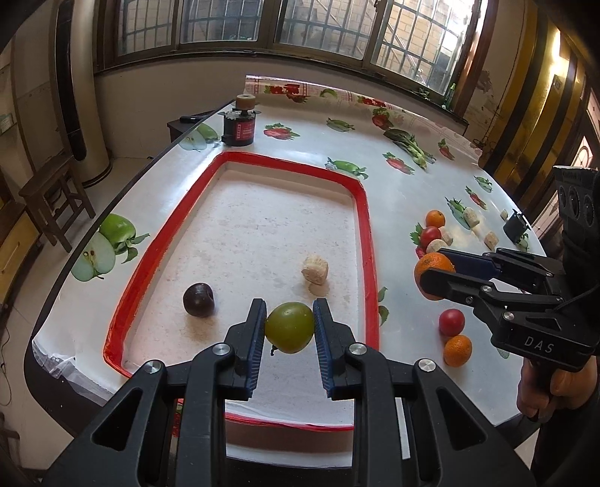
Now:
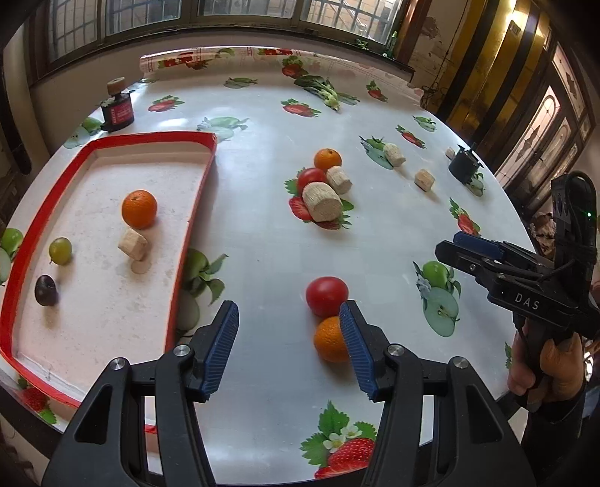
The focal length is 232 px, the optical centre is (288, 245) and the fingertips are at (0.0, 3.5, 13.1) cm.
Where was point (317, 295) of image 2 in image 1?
[447, 321]
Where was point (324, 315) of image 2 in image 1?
[451, 335]
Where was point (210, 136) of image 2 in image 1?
[355, 182]
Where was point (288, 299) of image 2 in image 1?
[427, 324]
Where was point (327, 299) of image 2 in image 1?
[453, 323]
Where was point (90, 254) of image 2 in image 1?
[255, 270]
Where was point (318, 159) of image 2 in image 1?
[430, 217]
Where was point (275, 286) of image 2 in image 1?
[418, 314]
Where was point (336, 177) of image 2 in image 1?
[445, 235]
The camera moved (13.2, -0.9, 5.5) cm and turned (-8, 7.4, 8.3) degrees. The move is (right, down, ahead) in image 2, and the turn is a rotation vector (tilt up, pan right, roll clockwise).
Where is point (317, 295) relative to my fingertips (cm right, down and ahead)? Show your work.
Match in image 1: (447, 321)
Lens distortion: too large to triangulate
Depth by eye ≈ 16.5 cm
Right of the camera = (x - centre x) × depth / focal length = (317 - 288) × 16.5 / 232 = 2.1 cm
Down from the camera = (y - centre y) × depth / focal length = (295 - 245) × 16.5 / 232 = 3.6 cm
From the fingertips = (right, down, depth) - fingertips = (2.1, 3.6, 16.5) - (0.0, 3.5, 13.1) = (2.1, 0.1, 3.4) cm
Between the fingers? no
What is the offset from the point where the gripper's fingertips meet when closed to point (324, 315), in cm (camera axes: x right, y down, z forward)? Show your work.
Match in image 1: (451, 335)
Lens distortion: too large to triangulate
Depth by eye ≈ 16.9 cm
Right of the camera ≈ 2.7 cm
Down from the camera ≈ 5.3 cm
From the fingertips = (right, down, depth) - fingertips = (2.7, 5.3, 16.9) - (0.0, 3.5, 13.1) = (2.7, 1.8, 3.8) cm
Between the fingers? no
